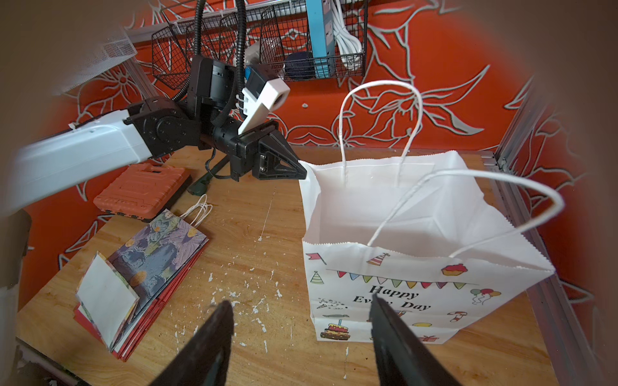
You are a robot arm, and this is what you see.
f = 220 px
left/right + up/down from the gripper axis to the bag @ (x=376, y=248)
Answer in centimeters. right by 5.9 centimeters, down by 3.1 centimeters
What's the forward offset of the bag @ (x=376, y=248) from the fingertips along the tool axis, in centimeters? 7.4 centimeters
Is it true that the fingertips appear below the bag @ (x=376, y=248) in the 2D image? yes
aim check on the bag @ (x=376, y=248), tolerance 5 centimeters no
